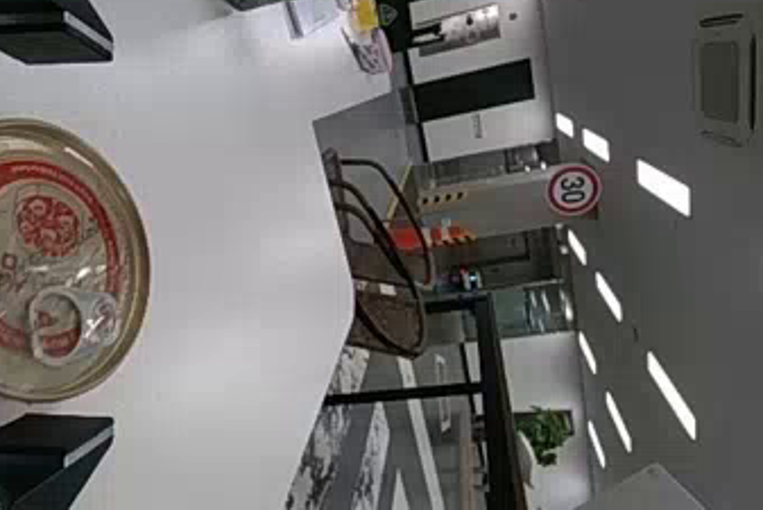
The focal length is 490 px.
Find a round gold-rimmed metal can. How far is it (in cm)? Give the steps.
Pixel: (39, 225)
Edge pixels: (45, 123), (45, 400)
Apparent size = 400 − 123 = 277 px
Real size ≈ 7.4 cm
Distance = focal length × real size ÷ apparent size = 490 × 7.4 ÷ 277 = 13.1 cm
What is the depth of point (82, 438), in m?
0.13
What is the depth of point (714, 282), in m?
3.70
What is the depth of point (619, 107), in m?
4.91
